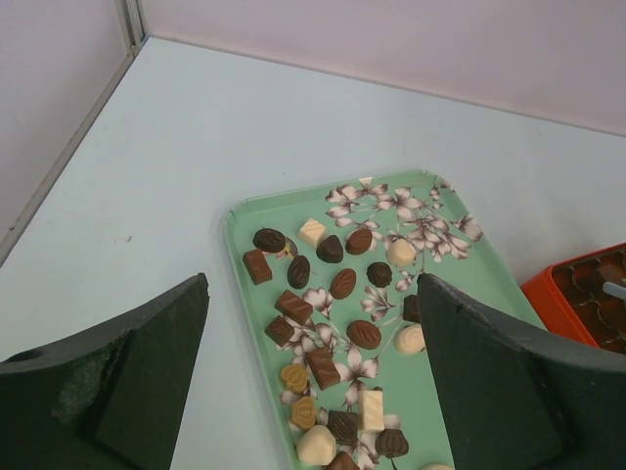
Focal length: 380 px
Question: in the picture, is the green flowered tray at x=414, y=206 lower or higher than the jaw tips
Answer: higher

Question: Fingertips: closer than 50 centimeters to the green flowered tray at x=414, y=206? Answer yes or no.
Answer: yes

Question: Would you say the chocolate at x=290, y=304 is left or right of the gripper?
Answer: left

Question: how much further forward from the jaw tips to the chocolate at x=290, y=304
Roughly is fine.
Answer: 11 centimeters

